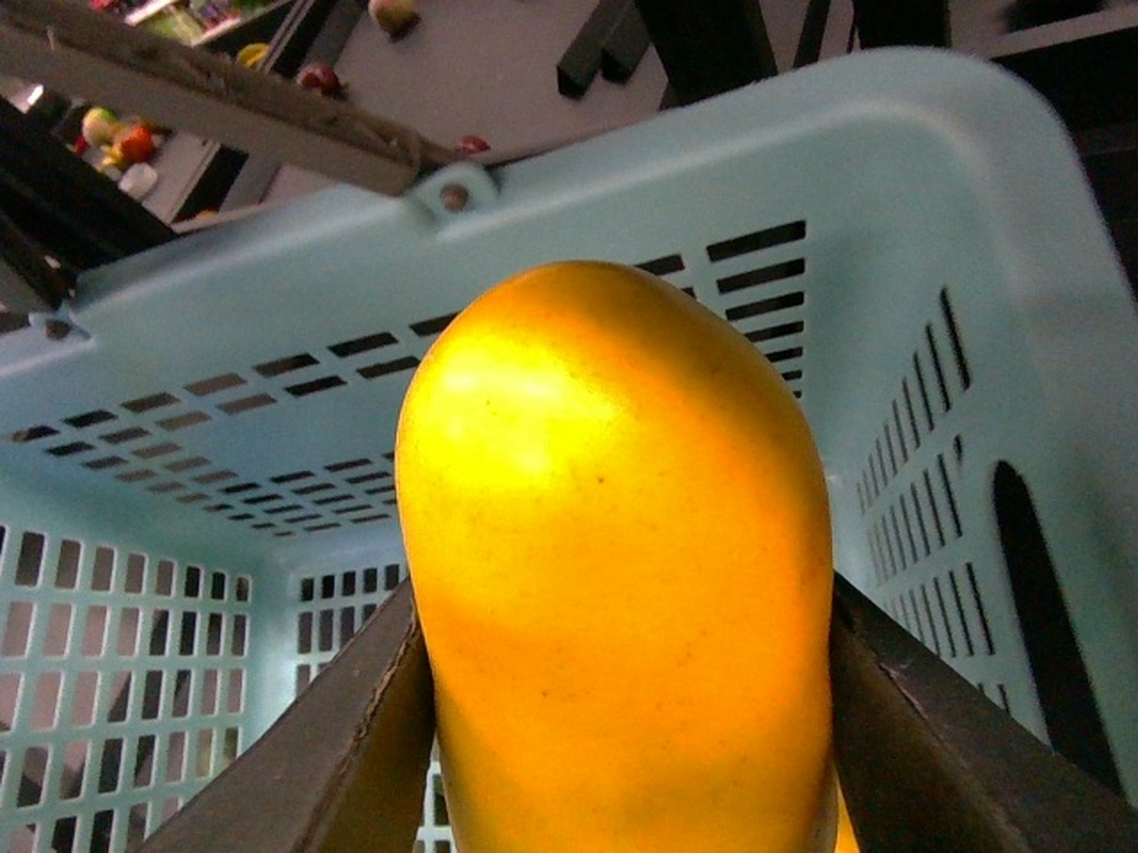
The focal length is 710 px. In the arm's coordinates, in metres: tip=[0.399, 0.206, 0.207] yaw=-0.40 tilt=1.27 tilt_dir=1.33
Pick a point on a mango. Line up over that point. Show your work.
Mango: pixel (614, 589)
Where the gripper would land: (625, 593)
Error right in the image ≈ 0.010 m
Error up in the image ≈ -0.015 m
Image right, in the arm's axes = (cos(yaw), sin(yaw)) = (cos(-0.40), sin(-0.40)) = (0.921, -0.389)
Image up, in the arm's axes = (-sin(yaw), cos(yaw)) = (0.389, 0.921)
Move = error right × image right + error up × image up = 0.010 × (0.921, -0.389) + (-0.015) × (0.389, 0.921) = (0.003, -0.018) m
Target = tip + move = (0.399, 0.206) + (0.003, -0.018) = (0.402, 0.188) m
Distance to move = √(0.003² + (-0.018)²) = 0.018 m
Already lined up (within 0.02 m)? 0.018 < 0.02, so yes
